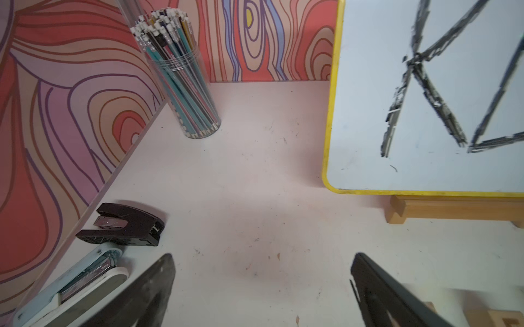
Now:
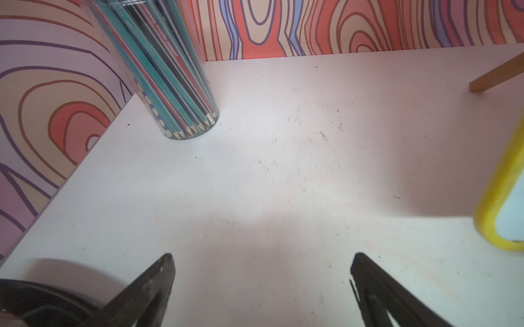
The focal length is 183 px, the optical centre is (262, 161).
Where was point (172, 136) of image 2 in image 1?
[190, 136]
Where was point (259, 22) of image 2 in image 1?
[253, 56]
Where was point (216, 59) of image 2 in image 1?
[222, 80]
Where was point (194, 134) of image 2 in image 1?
[204, 135]
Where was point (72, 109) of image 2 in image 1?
[124, 115]
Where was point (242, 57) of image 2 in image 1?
[241, 80]
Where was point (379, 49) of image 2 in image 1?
hidden
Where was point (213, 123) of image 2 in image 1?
[216, 129]
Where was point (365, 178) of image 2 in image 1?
[303, 166]
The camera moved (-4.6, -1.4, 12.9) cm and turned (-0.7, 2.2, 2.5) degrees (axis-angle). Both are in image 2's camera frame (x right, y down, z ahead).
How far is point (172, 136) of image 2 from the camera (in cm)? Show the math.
In image 1: (190, 136)
Lens distortion: small
Without the rotation = (190, 136) rotated by (0.7, -2.2, -2.5) degrees = (181, 137)
Parallax in x = 181 - 172 = 9 px, too small to triangulate
Depth by eye ≈ 23.2 cm
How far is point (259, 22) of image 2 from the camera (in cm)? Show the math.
In image 1: (253, 56)
Lens distortion: small, but non-square pixels can throw off triangulation
Depth by eye ≈ 34.8 cm
